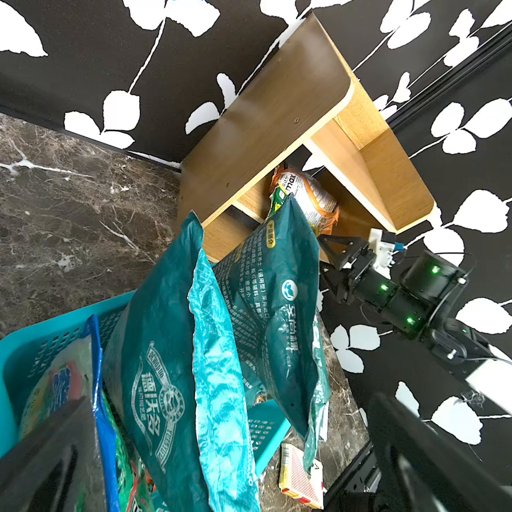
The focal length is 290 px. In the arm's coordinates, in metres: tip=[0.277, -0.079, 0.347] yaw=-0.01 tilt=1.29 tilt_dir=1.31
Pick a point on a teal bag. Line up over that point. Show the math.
Teal bag: pixel (266, 274)
Going straight down, the gripper lands at: (10, 483)
Error right in the image ≈ 0.099 m
Error up in the image ≈ 0.138 m
Image right, in the arm's axes = (cos(yaw), sin(yaw)) = (cos(-0.01), sin(-0.01)) = (1.000, -0.010)
Image up, in the arm's axes = (-sin(yaw), cos(yaw)) = (0.010, 1.000)
Move = error right · image right + error up · image up = 0.099 · (1.000, -0.010) + 0.138 · (0.010, 1.000) = (0.100, 0.137) m
Goal = tip + move = (0.277, -0.079) + (0.100, 0.137) = (0.377, 0.058) m
Length of the move = √(0.100² + 0.137²) = 0.170 m
Already lined up (within 0.02 m)? 0.170 ≥ 0.02, so no
